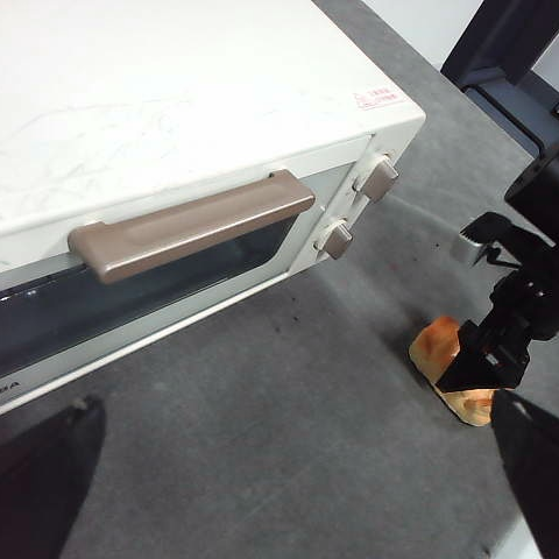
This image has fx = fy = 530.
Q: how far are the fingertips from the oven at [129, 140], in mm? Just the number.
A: 183
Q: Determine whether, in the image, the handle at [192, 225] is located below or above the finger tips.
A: above
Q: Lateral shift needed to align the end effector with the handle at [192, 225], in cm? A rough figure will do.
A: left 5
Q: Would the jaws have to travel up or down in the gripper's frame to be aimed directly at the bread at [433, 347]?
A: down
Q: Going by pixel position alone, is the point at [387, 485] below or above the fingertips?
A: below
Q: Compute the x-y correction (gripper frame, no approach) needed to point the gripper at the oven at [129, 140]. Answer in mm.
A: left 83, up 45
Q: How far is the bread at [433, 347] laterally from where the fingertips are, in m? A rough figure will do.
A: right 0.13
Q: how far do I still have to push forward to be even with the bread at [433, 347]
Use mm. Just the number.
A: 340
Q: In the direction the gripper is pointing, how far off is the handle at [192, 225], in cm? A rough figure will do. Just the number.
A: 14
